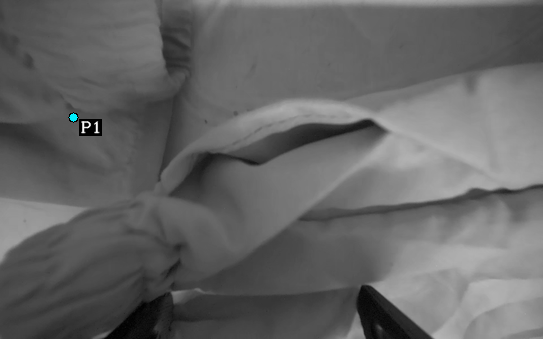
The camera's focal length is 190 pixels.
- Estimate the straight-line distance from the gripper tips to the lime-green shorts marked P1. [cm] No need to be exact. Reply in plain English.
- Straight-line range from the fingertips to the lime-green shorts marked P1: 12 centimetres.
